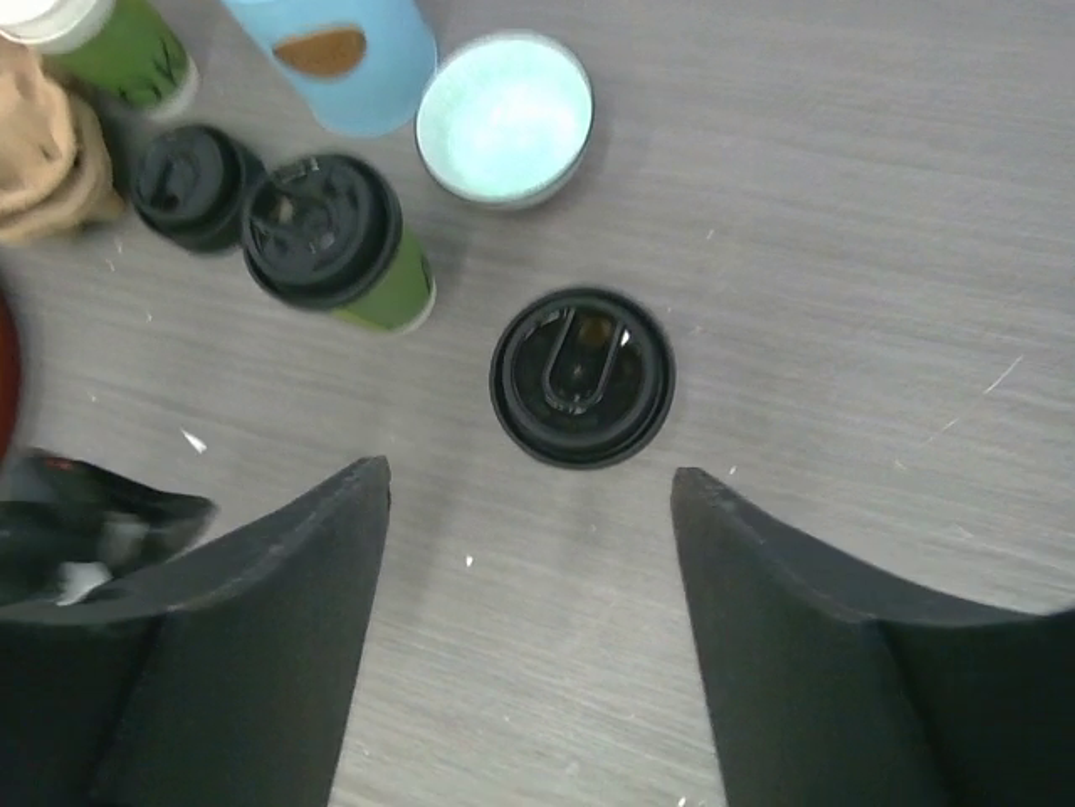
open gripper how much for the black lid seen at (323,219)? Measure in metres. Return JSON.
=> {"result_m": 0.084}
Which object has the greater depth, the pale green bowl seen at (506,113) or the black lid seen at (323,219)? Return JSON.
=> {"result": "pale green bowl"}
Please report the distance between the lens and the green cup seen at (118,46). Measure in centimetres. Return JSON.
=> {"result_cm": 44.0}
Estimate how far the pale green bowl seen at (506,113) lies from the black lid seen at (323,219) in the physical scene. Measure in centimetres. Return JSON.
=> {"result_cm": 16.4}
